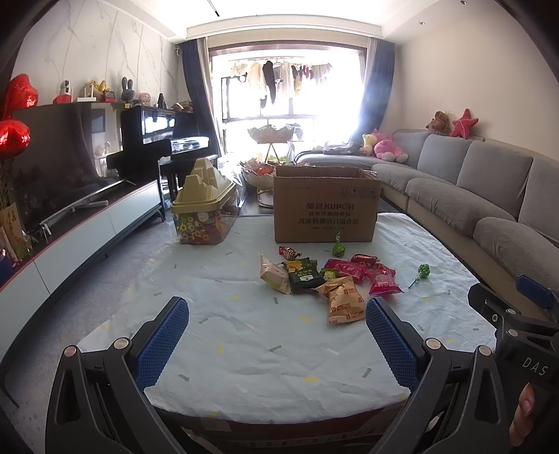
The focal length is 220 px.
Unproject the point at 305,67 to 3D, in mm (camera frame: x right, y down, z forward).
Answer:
(471, -2811, 2720)

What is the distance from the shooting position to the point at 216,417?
0.152 meters

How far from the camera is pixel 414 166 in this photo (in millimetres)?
1935

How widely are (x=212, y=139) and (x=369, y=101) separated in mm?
2232

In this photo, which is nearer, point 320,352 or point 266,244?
point 320,352

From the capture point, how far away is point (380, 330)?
86 millimetres

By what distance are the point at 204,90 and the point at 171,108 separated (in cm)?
52.8

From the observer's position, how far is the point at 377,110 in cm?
240.8

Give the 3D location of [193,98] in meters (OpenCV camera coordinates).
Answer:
(-1.141, -1.903, 2.333)

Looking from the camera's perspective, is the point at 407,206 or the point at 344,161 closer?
the point at 407,206

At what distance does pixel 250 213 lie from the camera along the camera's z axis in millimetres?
677

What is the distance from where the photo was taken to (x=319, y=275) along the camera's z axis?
0.341 meters

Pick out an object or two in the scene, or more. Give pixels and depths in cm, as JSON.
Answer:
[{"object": "dark green packet", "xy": [302, 274], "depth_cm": 34.0}, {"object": "tabletop", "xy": [245, 349], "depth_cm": 23.8}, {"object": "orange packet", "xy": [341, 300], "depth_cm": 27.3}, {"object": "pink pouch", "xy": [383, 284], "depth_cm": 29.8}, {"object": "beige packet", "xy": [272, 274], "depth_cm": 32.8}, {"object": "small red wrapped sweet", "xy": [287, 251], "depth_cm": 41.9}]

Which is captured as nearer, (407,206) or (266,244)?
(266,244)

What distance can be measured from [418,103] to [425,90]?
243mm

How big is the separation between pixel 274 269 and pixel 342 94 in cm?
382.1

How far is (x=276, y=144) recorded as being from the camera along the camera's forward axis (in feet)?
3.077

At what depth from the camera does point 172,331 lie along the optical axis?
85 mm
